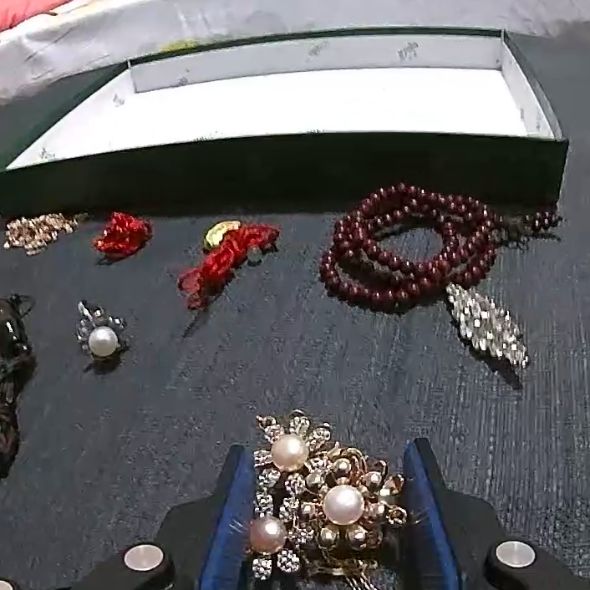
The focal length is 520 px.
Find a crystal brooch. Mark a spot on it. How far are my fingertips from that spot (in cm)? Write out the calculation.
Where the fingertips would meet: pixel (333, 474), depth ~ 12.9 cm
Crystal brooch: pixel (490, 324), depth ~ 16.3 cm
Ahead = object depth - fingertip depth = 16.3 - 12.9 = 3.4 cm
Right of the fingertips ~ 5.2 cm
Down from the fingertips ~ -3.9 cm
Straight-line distance = sqrt(ahead**2 + right**2 + down**2) = sqrt(3.4**2 + 5.2**2 + (-3.9)**2) = 7.3 cm
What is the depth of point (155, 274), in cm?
21.4
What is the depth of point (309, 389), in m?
0.162
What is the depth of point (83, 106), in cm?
34.6
